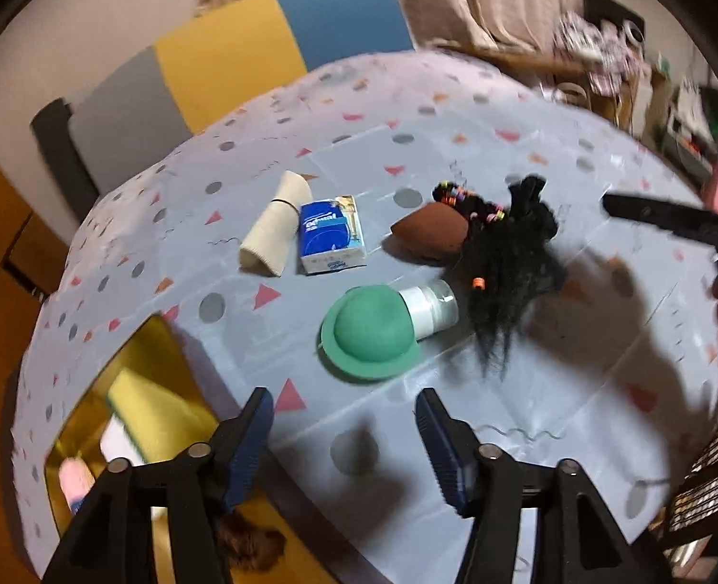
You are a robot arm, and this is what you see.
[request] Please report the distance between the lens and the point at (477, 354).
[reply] 19.3 cm
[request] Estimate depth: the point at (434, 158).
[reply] 33.6 cm
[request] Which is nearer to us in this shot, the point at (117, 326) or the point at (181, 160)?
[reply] the point at (117, 326)
